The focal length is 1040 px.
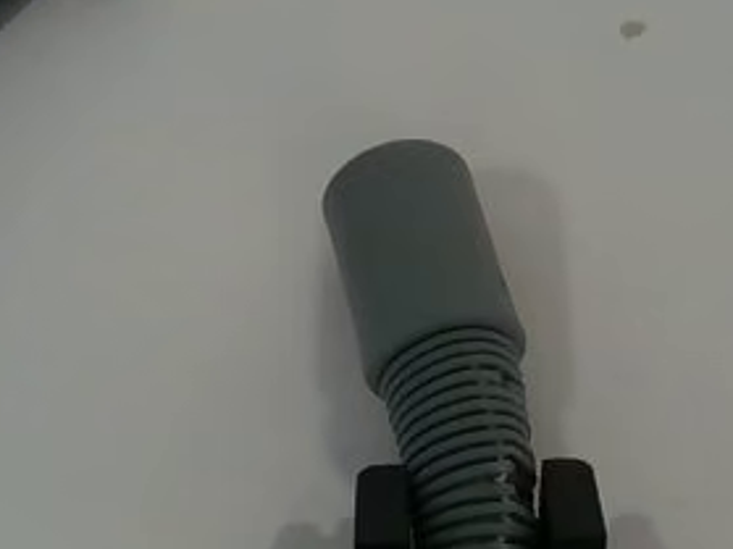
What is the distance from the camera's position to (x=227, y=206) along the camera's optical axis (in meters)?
0.199

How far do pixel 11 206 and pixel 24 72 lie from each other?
1.25 inches

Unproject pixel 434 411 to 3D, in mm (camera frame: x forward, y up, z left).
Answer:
(166, -22, -11)

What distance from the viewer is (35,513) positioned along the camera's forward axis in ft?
0.571

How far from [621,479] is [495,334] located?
0.032 metres

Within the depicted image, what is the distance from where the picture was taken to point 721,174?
19.1 cm

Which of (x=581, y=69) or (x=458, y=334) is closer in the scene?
(x=458, y=334)

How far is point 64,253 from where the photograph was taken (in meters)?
0.198

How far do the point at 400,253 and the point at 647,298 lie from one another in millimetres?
45

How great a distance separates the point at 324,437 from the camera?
17.5 centimetres

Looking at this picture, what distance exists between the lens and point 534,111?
0.201 meters

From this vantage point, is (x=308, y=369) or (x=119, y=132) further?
(x=119, y=132)

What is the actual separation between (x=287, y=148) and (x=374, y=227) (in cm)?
3.3

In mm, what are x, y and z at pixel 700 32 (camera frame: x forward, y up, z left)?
(206, 48, -66)

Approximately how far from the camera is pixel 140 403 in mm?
182

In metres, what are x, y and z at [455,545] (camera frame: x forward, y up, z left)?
(0.157, -0.042, -0.014)

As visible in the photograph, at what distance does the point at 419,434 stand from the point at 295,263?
43mm

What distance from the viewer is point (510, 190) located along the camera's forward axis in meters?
0.194

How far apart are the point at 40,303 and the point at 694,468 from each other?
0.120 meters

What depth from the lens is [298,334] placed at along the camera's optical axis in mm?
185
